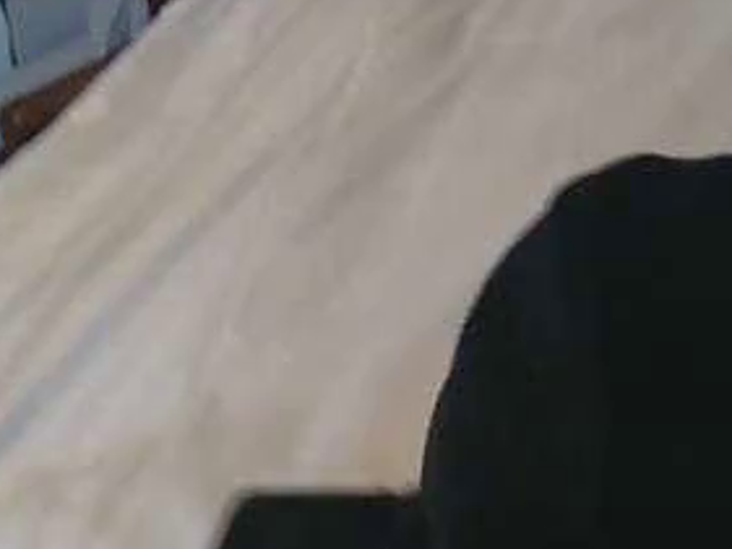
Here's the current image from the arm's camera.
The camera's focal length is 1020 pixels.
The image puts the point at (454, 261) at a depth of 468 mm.
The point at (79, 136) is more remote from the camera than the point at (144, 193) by 290 mm.
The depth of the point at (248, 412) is 446 mm.
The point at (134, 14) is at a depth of 3080 mm.
